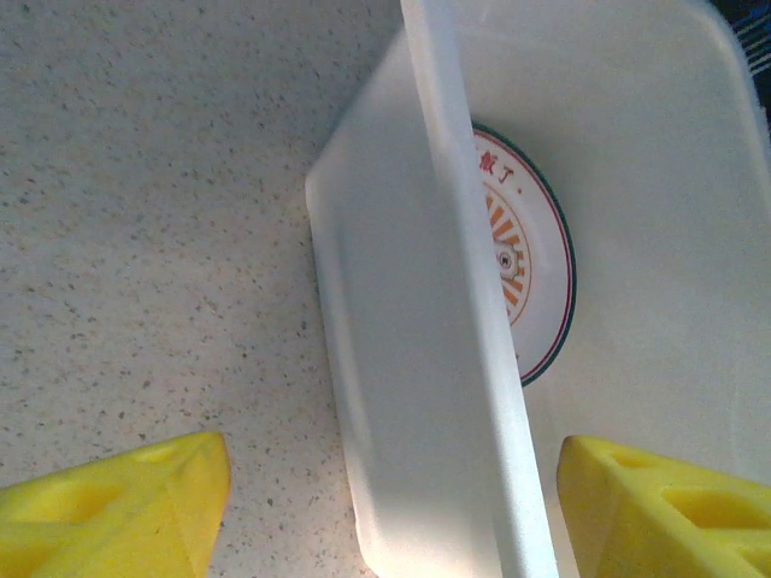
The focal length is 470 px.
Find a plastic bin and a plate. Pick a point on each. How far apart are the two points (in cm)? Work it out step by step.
Plastic bin: at (624, 96), depth ~ 29.8 cm
Plate: at (534, 246), depth ~ 34.1 cm
Offset across the image ~ 10.3 cm
Depth offset = 34.1 - 29.8 = 4.3 cm
Distance = sqrt(offset across the image**2 + depth offset**2) = sqrt(10.3**2 + 4.3**2) = 11.2 cm
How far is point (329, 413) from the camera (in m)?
0.296
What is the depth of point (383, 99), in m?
0.198
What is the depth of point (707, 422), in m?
0.288
